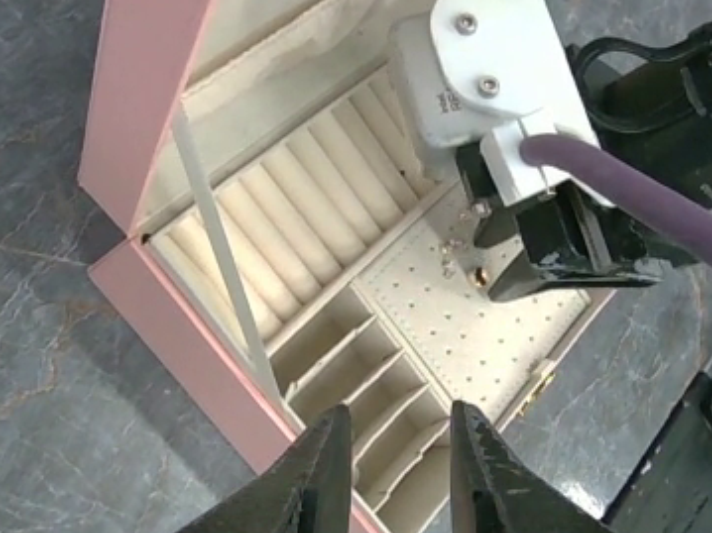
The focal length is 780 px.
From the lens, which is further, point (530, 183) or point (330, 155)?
point (330, 155)

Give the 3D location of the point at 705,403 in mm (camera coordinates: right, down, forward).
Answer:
(260, 102, 557)

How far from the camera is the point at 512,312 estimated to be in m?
0.379

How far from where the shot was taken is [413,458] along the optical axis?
340mm

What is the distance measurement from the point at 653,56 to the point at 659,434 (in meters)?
0.355

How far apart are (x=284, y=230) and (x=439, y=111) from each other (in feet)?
0.452

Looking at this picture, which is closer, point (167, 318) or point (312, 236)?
point (167, 318)

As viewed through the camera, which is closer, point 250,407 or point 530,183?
point 530,183

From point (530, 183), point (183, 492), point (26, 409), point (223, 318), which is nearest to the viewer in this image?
point (530, 183)

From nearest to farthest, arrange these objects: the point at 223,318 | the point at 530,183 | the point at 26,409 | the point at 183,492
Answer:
the point at 530,183, the point at 223,318, the point at 26,409, the point at 183,492

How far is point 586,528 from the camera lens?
87 mm

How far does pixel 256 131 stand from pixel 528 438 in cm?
26.4

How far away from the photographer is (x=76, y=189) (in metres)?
0.363

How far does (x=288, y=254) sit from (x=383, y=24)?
11.8cm

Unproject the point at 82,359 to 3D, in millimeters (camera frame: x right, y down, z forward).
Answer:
(-121, 42, 351)

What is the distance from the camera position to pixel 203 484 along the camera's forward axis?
1.205ft

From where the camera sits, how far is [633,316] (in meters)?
0.537

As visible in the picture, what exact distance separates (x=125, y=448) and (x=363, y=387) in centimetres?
11.4

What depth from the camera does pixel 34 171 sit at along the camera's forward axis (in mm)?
356

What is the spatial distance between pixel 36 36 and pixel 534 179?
264mm

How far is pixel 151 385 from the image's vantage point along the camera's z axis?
0.364 meters

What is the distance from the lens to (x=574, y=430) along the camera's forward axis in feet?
1.614

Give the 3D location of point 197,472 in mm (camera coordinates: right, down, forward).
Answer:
(-75, 98, 367)
